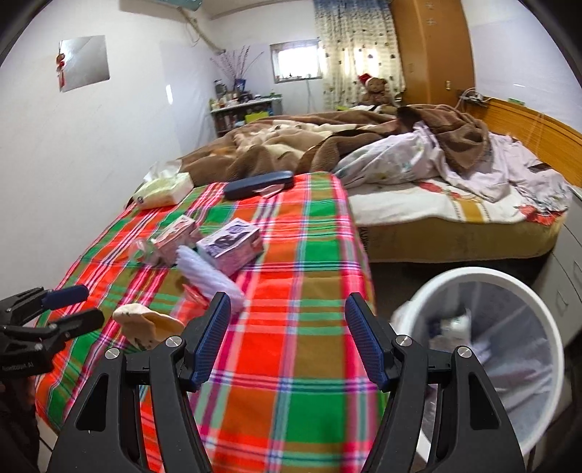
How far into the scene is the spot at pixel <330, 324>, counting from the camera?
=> 19.6 centimetres
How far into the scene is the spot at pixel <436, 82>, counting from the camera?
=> 121.1 centimetres
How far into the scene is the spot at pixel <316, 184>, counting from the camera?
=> 44.5 centimetres
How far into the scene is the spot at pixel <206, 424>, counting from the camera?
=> 12.7 centimetres
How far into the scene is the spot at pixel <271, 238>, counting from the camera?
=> 31.9 centimetres
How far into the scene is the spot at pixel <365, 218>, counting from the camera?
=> 56.1 centimetres
